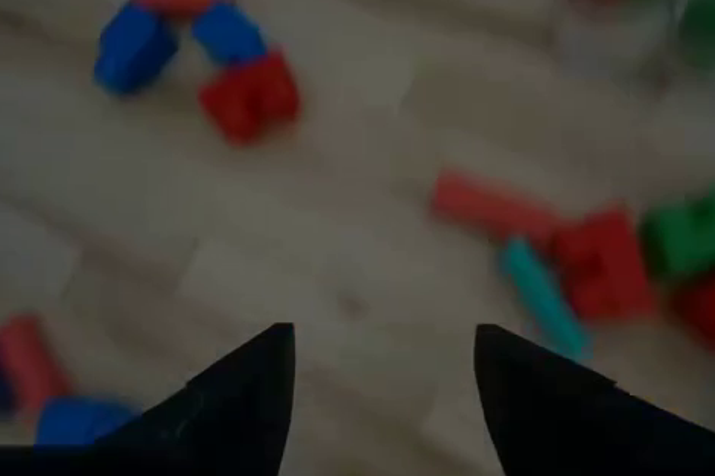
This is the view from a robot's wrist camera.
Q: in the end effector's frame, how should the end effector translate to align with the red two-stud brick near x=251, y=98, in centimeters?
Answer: The gripper is lined up with the red two-stud brick near x=251, y=98 once it moves 7.1 cm left and 3.9 cm up.
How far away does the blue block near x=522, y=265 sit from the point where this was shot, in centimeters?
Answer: The blue block near x=522, y=265 lies at roughly 29.2 cm from the camera.
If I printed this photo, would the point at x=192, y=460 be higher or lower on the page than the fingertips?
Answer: In the photo, the point at x=192, y=460 appears lower than the fingertips.
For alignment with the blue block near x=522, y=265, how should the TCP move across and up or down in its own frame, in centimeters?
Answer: In the tool frame, pointing the fingers straight at the blue block near x=522, y=265 calls for a shift of 9.5 cm right and 5.1 cm down.
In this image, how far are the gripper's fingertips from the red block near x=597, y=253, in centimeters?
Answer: From the fingertips, the distance to the red block near x=597, y=253 comes to 22.0 cm.
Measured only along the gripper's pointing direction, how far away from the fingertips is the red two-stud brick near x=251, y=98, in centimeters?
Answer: To be level with the red two-stud brick near x=251, y=98, the gripper must still advance 24.8 cm.
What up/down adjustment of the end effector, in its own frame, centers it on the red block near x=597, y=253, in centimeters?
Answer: The up/down move of the end effector in its own frame that lines it up with the red block near x=597, y=253 is 4.1 cm down.
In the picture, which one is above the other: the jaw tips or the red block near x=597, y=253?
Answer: The red block near x=597, y=253 appears above the jaw tips in the picture.
